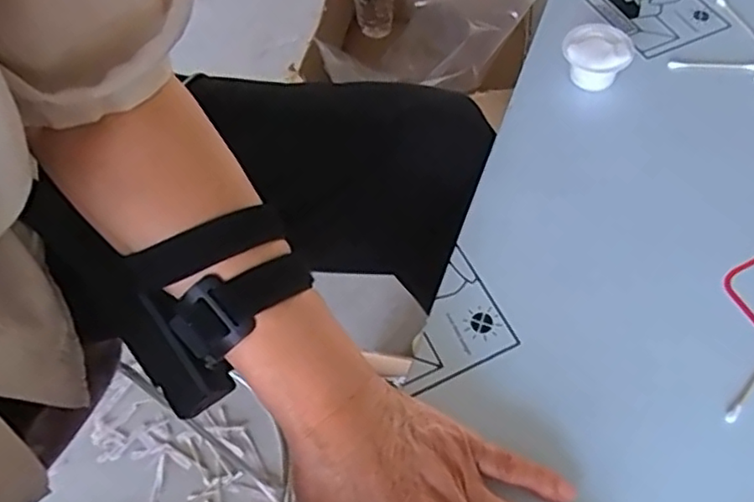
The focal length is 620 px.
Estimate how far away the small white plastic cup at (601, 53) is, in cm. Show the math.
Opposite edges: (562, 52), (634, 52)
Actual span ≈ 5.8 cm
Apparent span = 634 − 562 = 72 px
Depth = focal length × actual span ÷ apparent span = 620 × 5.8 ÷ 72 = 49.9 cm
